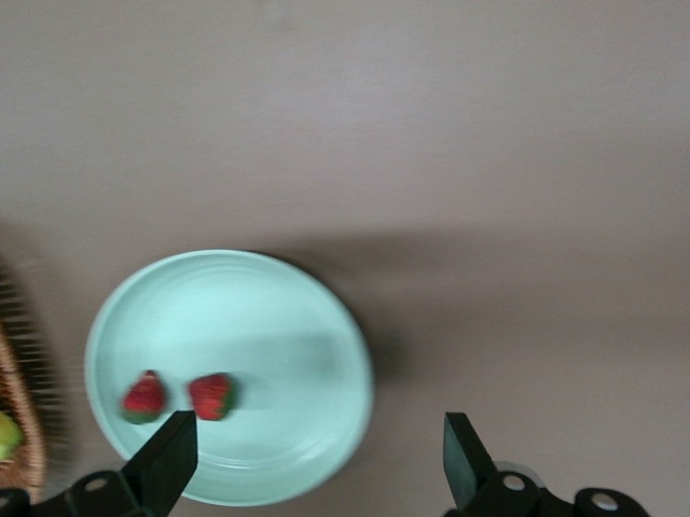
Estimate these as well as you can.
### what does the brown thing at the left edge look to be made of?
It looks like woven wicker or a similar material.

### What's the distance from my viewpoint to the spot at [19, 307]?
30.8 centimeters

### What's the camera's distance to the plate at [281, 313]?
29.8 centimeters

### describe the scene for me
A round, pale turquoise plate with two strawberries on it sits on a plain greyish surface. Part of a brown woven basket with something yellow-green inside shows at the left edge. Two dark gripper fingers reach in from the bottom.

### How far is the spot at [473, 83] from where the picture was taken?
26.6 centimeters

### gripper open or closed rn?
It's open, with a wide gap between the fingers.

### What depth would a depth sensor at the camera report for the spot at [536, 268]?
29.2 centimeters

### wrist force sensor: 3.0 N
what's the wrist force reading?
3.0 N

